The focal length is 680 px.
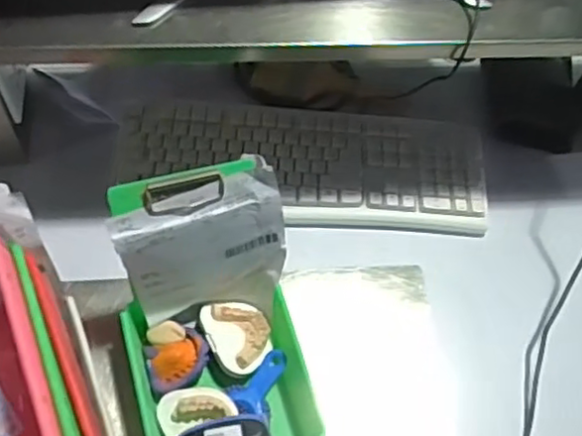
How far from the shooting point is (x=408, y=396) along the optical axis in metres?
0.692

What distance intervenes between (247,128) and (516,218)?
0.332m

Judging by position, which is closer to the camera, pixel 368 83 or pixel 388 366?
pixel 388 366

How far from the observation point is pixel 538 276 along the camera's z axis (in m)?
0.746

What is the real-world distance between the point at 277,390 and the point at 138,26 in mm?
360

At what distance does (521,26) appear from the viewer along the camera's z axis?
2.053 ft

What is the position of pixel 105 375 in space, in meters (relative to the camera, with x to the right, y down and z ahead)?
(-0.179, 0.152, 0.648)

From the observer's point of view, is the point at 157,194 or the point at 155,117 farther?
the point at 155,117

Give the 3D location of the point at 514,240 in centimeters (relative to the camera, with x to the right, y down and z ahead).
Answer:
(25.5, 2.6, 77.9)

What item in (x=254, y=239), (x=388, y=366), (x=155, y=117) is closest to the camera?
(x=254, y=239)

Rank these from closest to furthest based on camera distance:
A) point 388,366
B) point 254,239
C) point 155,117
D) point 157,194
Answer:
point 157,194
point 254,239
point 388,366
point 155,117

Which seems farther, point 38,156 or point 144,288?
point 38,156

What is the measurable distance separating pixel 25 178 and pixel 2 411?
0.357 m

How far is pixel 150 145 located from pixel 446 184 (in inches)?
13.51

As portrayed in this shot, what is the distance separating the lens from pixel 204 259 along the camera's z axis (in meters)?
0.603

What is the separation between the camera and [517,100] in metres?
0.880

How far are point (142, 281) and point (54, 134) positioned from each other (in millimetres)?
276

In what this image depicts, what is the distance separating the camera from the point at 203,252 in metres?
0.594

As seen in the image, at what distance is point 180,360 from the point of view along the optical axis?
2.096 feet

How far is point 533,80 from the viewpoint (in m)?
0.894

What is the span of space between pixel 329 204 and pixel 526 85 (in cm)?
33.3

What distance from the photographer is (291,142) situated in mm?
791

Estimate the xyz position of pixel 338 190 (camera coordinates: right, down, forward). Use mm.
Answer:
(53, -31, 762)
